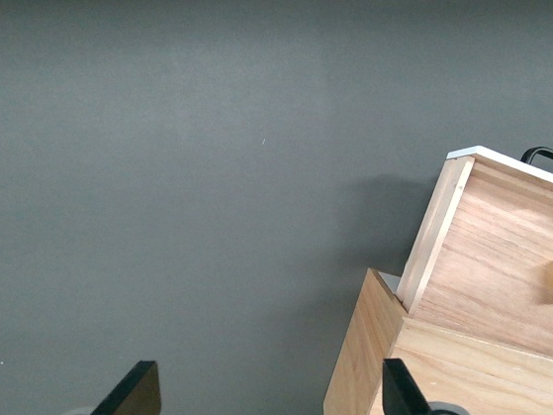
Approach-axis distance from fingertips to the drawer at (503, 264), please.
About 33.2 cm.
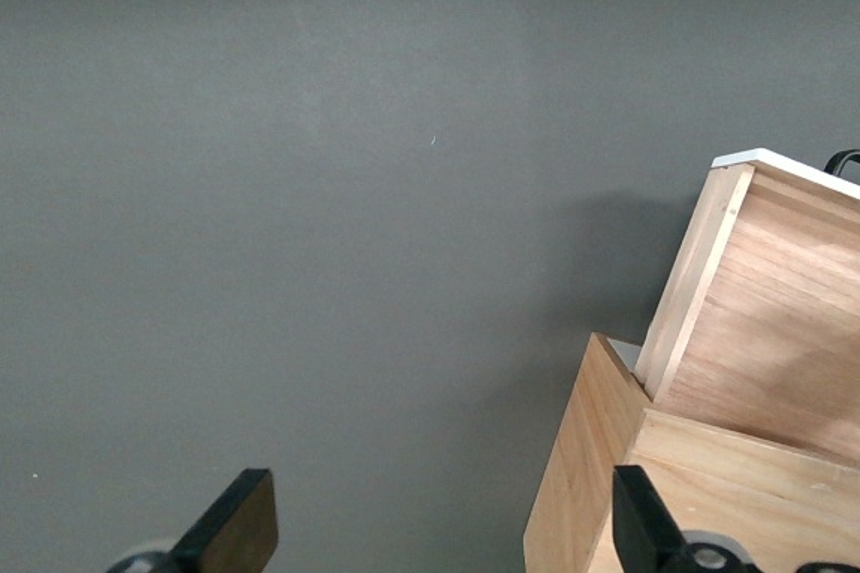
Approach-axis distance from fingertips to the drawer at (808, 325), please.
About 32.9 cm.
